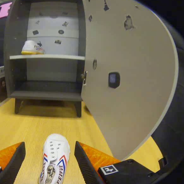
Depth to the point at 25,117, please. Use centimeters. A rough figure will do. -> 34 cm
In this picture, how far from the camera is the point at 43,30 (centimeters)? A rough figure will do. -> 50 cm
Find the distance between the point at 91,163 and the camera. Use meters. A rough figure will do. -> 0.08 m
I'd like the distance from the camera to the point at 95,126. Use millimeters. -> 400 mm
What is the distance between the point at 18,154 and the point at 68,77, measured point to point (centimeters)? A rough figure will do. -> 58 cm
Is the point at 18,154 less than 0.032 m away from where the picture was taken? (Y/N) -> N
